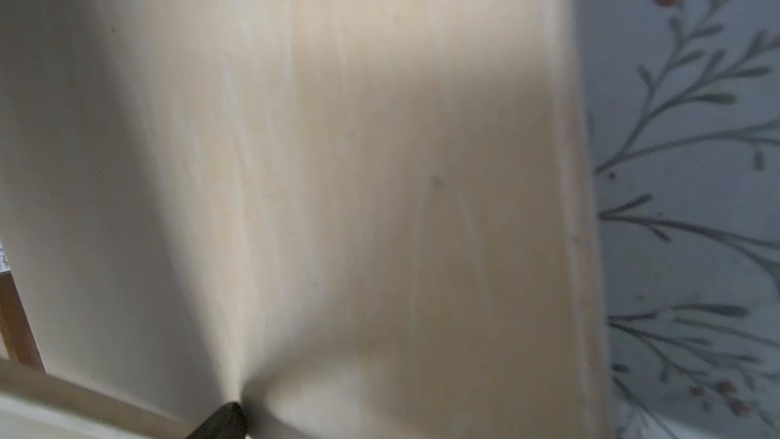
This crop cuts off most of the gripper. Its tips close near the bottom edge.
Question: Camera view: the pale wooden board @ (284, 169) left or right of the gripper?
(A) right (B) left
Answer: B

